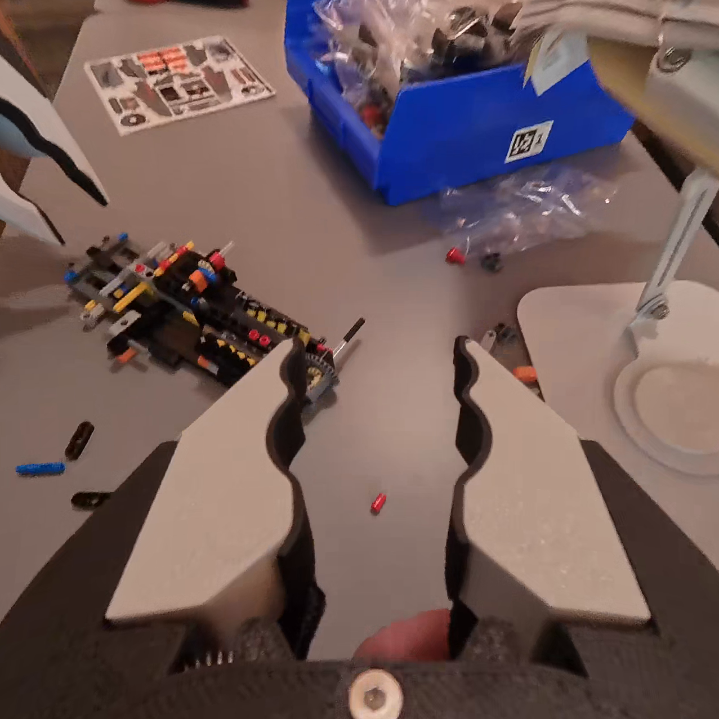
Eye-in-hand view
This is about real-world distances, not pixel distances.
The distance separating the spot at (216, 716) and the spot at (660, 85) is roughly 24.1 cm.
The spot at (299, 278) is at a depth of 35.5 cm.
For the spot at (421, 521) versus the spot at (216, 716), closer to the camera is the spot at (216, 716).
